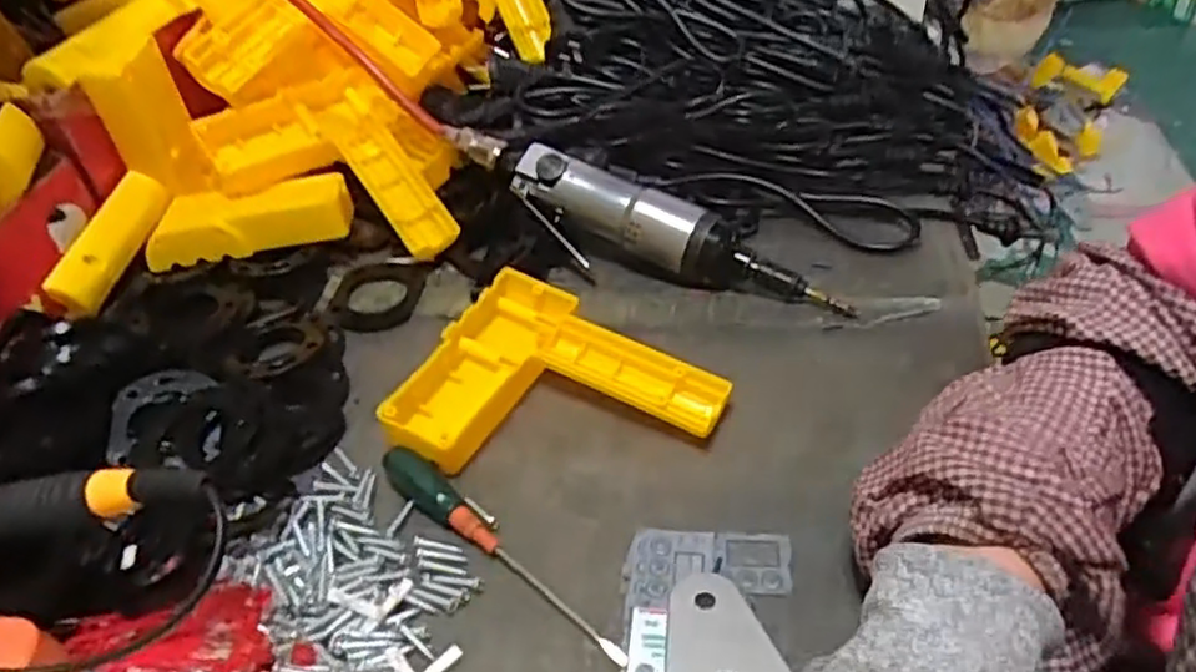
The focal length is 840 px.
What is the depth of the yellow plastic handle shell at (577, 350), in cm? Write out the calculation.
Edges: (377, 408), (728, 405)
Actual size across the view: about 18.3 cm
Size in pixels = sqrt((728 - 377)^2 + (408 - 405)^2) = 351 px
Distance = focal length * actual size / size in pixels = 840 * 18.3 / 351 = 43.8 cm
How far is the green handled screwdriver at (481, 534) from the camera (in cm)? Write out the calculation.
Edges: (382, 460), (626, 655)
Actual size across the view: about 13.6 cm
Size in pixels = sqrt((626 - 382)^2 + (655 - 460)^2) = 312 px
Distance = focal length * actual size / size in pixels = 840 * 13.6 / 312 = 36.6 cm
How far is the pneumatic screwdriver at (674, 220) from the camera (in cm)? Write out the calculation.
Edges: (456, 148), (857, 313)
Actual size across the view: about 26.1 cm
Size in pixels = sqrt((857 - 456)^2 + (313 - 148)^2) = 434 px
Distance = focal length * actual size / size in pixels = 840 * 26.1 / 434 = 50.5 cm
